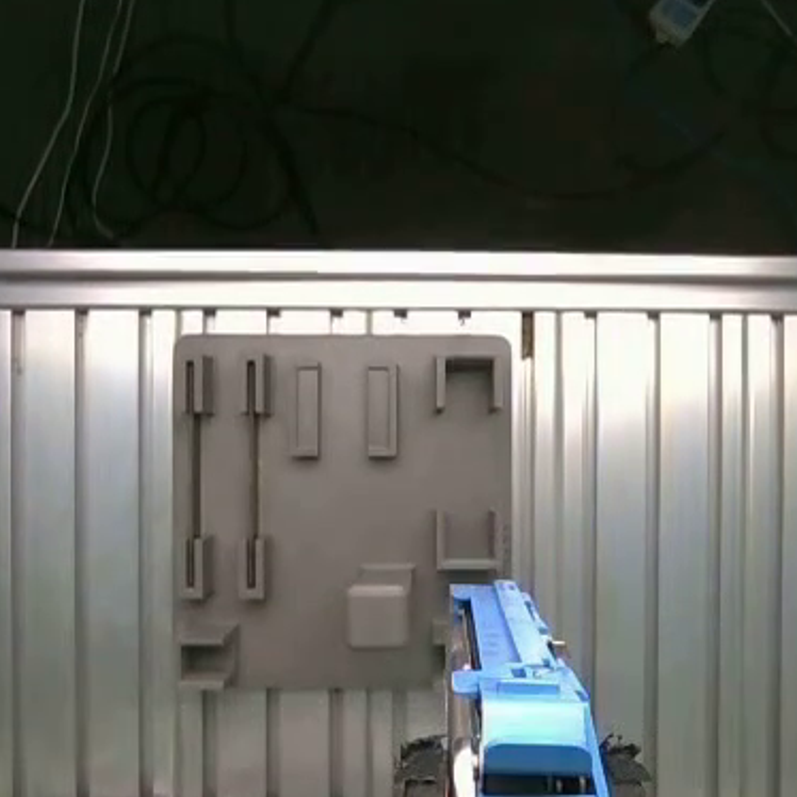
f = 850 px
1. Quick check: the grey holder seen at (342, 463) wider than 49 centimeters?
No.
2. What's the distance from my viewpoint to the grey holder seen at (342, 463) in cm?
52.0 centimeters.
